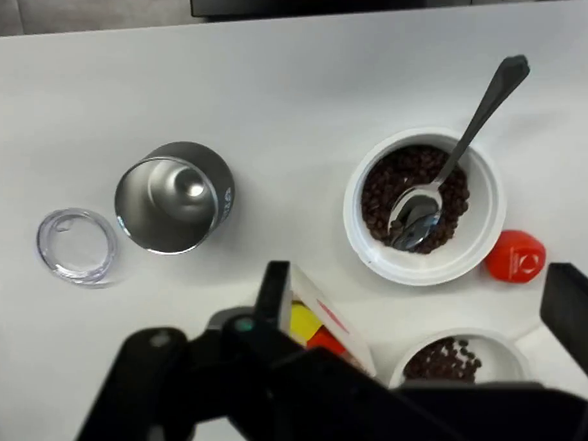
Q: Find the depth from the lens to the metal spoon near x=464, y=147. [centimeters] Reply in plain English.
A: In this image, the depth of the metal spoon near x=464, y=147 is roughly 41.9 centimeters.
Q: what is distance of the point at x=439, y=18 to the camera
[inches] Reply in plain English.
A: The distance between the lens and the point at x=439, y=18 is 17.4 inches.
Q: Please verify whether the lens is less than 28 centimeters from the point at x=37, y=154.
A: Nope.
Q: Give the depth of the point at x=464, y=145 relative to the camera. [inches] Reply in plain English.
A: In this image, the depth of the point at x=464, y=145 is roughly 16.5 inches.
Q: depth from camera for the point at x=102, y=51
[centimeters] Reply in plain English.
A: The distance from the camera to the point at x=102, y=51 is 45.7 centimeters.
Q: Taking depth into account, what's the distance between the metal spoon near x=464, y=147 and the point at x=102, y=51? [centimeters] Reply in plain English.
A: From the metal spoon near x=464, y=147 to the point at x=102, y=51 it is 34.6 centimeters.
